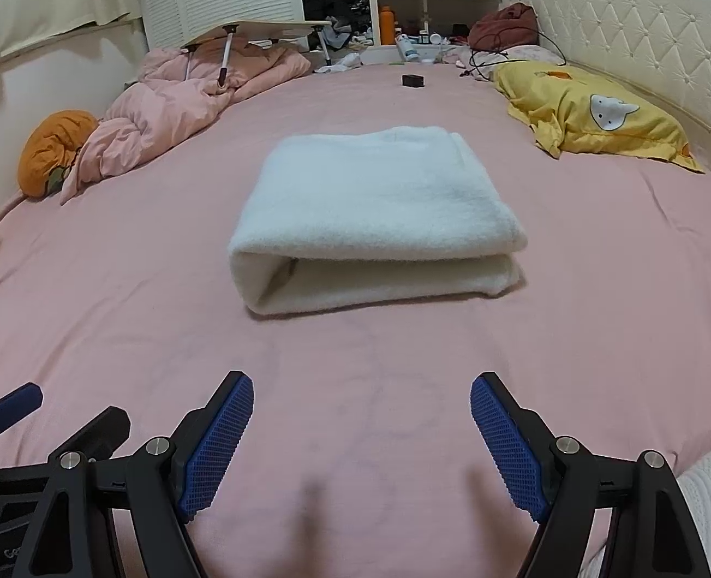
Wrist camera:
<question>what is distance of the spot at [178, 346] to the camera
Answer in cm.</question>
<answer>~25.3 centimeters</answer>
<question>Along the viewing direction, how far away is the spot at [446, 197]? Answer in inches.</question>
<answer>~9.6 inches</answer>
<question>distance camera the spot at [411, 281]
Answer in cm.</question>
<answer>~25.5 centimeters</answer>
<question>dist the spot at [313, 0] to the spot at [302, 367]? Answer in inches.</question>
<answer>~70.1 inches</answer>
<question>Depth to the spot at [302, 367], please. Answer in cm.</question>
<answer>~22.9 centimeters</answer>
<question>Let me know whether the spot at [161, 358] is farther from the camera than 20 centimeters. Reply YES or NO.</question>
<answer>YES</answer>
